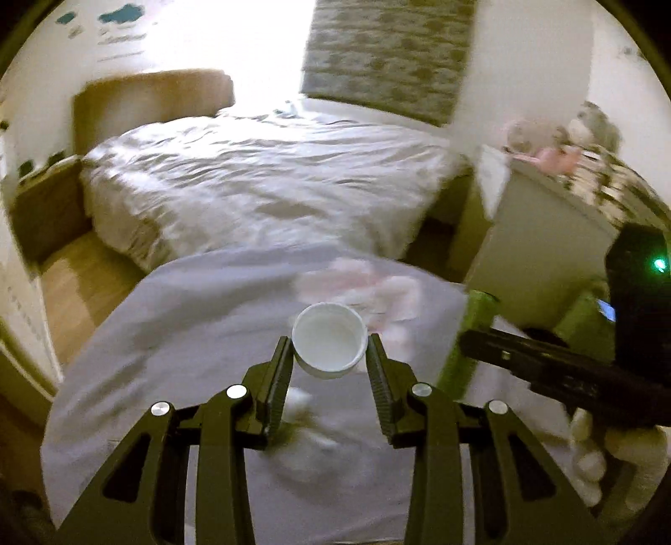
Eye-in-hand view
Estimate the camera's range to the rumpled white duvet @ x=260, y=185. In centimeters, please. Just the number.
67.7
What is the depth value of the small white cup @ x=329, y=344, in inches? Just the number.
4.7
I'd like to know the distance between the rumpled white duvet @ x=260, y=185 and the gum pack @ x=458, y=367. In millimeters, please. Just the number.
677
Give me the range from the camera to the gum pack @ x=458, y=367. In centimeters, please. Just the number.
16.2
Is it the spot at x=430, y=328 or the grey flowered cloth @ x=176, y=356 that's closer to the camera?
grey flowered cloth @ x=176, y=356
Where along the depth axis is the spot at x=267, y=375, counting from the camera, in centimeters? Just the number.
8.5
